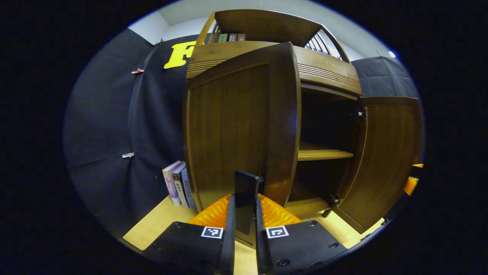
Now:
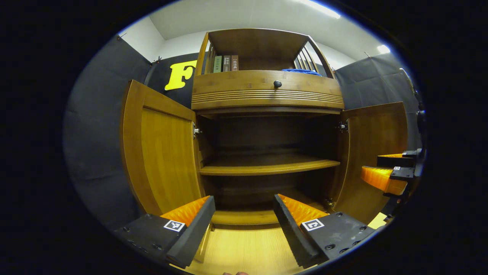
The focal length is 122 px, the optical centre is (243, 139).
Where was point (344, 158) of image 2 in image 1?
[358, 150]
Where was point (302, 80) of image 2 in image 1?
[318, 58]
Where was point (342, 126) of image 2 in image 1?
[359, 113]
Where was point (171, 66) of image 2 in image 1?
[173, 46]
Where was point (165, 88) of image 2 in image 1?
[164, 66]
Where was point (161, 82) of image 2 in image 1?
[161, 61]
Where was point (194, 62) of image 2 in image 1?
[198, 42]
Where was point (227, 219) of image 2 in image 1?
hidden
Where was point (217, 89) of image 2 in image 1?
[219, 58]
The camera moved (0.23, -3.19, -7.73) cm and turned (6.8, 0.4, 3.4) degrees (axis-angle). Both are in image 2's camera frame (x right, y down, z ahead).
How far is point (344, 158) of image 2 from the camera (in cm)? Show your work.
Match in image 1: (358, 150)
Lens distortion: too large to triangulate
Estimated depth ≈ 34.6 cm
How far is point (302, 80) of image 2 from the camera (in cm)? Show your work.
Match in image 1: (318, 58)
Lens distortion: too large to triangulate
Estimated depth ≈ 35.5 cm
